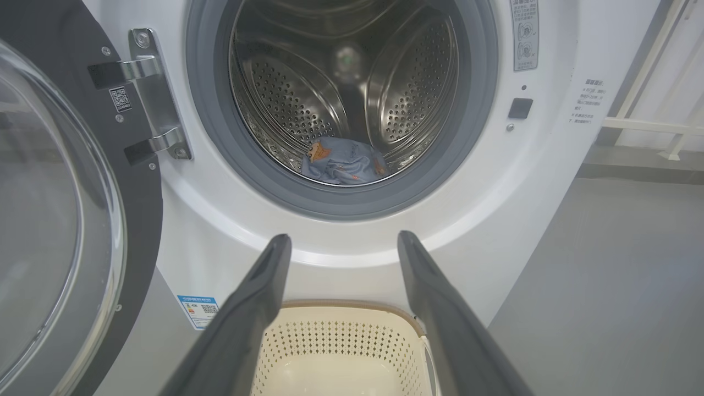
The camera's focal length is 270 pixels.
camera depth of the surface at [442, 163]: 12.7 inches.
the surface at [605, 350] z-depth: 19.3 inches.
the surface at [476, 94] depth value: 10.9 inches.
